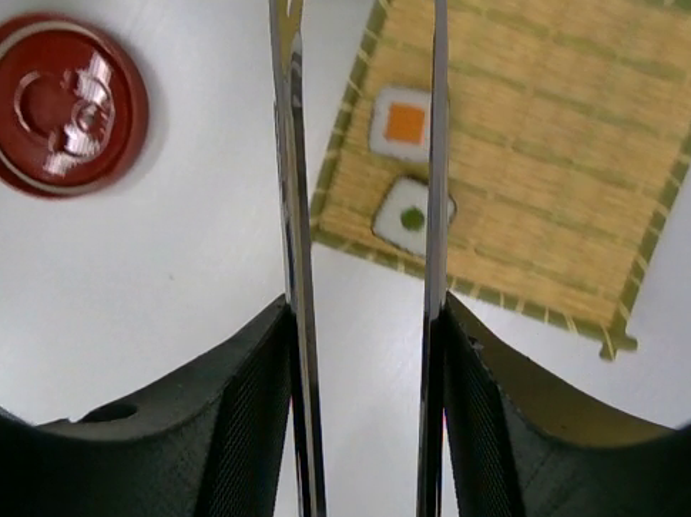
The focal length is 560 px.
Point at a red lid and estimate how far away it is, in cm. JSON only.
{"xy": [54, 98], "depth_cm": 36.1}
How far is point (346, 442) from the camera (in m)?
0.386
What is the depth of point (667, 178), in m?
0.339
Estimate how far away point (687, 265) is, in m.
0.353
